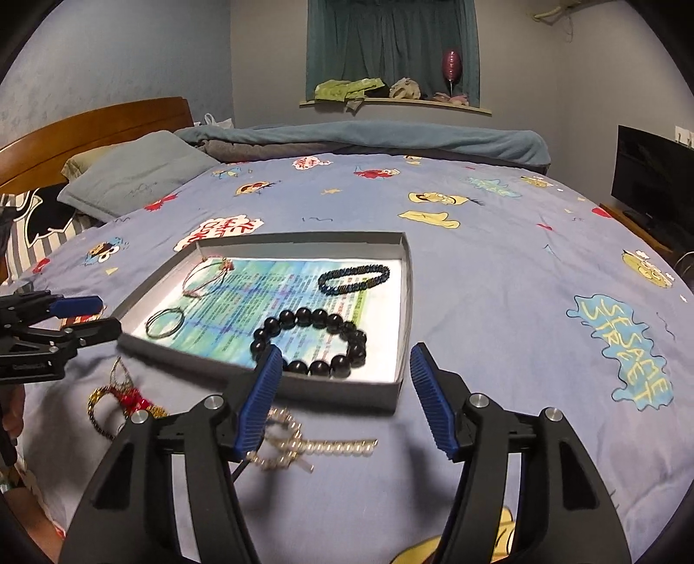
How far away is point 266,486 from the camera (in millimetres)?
115

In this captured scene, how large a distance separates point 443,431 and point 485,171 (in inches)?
37.00

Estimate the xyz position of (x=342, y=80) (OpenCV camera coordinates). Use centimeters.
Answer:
(-0.7, -185.6, 191.6)

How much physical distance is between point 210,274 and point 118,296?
16.3 cm

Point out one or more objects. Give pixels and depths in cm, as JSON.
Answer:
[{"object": "folded grey-blue blanket", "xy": [360, 139], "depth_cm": 102.3}]

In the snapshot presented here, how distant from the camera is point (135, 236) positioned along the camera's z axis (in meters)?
0.46

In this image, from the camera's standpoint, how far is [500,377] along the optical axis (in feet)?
0.53

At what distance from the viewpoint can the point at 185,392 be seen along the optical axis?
0.557 ft

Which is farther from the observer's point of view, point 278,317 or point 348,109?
point 348,109

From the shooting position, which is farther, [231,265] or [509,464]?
[231,265]

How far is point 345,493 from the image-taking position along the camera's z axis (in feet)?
0.36

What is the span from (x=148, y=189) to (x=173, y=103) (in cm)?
111.1

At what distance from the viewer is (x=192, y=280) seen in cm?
31.2

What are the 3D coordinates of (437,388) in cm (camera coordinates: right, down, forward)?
(3.2, 3.5, 8.1)

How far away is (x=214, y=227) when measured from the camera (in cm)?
44.7

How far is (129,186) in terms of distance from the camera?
2.092 feet

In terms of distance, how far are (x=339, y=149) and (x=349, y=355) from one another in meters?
1.07
